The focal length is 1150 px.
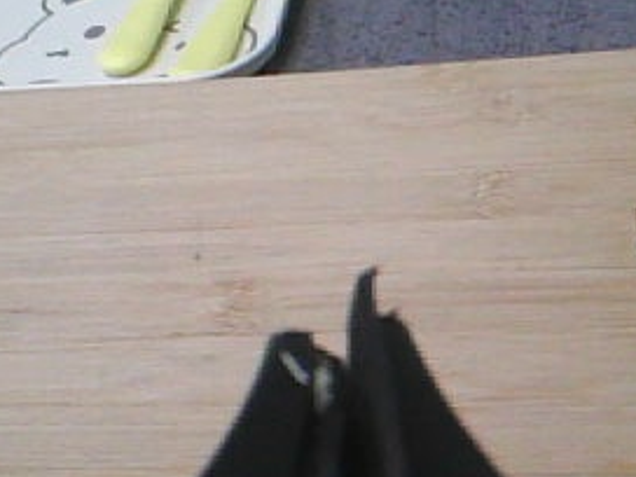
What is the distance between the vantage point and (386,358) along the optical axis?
105 millimetres

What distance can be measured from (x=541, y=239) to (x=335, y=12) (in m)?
0.186

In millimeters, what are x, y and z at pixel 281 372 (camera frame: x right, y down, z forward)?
(-3, 12, 103)

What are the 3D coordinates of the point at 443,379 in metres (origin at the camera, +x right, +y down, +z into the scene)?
(0.032, 0.036, 0.300)

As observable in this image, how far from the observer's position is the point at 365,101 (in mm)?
398

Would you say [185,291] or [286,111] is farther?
[286,111]

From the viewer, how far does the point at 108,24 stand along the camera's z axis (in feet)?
1.633

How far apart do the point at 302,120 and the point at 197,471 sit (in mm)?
144

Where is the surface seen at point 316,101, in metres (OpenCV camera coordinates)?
(0.000, -0.048, 0.403)

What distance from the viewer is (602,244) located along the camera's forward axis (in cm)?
32.7

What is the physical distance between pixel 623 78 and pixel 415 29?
105 mm

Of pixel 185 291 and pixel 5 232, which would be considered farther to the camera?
pixel 5 232

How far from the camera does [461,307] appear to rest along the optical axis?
318mm

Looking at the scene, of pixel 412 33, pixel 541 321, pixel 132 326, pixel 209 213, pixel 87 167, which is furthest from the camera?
pixel 412 33

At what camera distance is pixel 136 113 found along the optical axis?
0.414 metres

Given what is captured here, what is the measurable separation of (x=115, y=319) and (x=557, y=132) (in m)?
0.150

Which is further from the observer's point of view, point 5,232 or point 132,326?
point 5,232

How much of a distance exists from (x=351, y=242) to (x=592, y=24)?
0.162 m

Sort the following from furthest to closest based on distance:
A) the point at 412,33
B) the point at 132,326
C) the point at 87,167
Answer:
the point at 412,33 > the point at 87,167 > the point at 132,326

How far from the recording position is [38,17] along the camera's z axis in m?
0.511

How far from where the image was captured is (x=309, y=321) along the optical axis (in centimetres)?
32.3

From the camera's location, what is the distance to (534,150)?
1.189 feet

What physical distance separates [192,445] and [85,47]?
238mm
